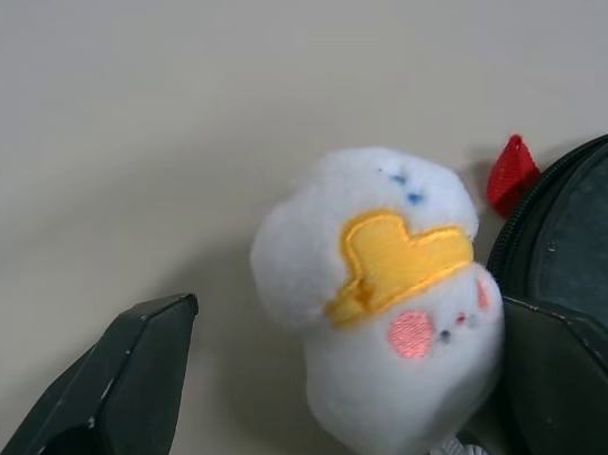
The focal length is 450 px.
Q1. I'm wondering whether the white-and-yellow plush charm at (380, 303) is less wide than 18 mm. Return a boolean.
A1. False

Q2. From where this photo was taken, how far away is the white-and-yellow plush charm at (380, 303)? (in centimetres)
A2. 8.1

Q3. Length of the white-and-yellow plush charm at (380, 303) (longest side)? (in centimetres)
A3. 6.2

